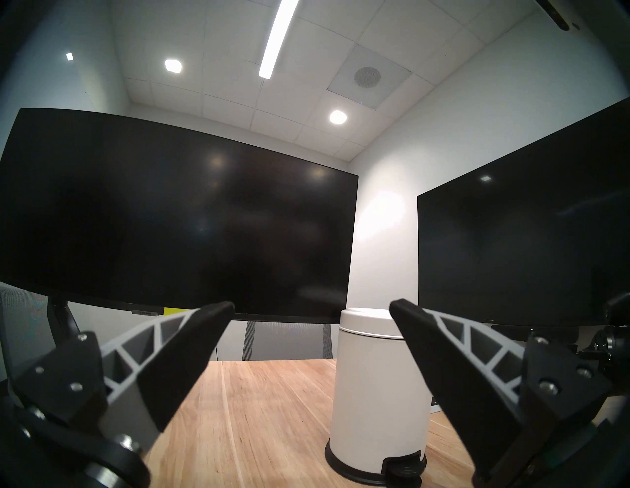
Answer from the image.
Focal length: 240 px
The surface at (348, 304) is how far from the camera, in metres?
2.800 metres
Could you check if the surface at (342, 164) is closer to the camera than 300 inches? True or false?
true
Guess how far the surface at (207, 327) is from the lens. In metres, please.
0.084 metres
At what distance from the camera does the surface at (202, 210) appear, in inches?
17.4 inches
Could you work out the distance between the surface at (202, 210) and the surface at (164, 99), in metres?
3.162 metres
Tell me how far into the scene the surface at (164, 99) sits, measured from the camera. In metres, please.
2.580 metres
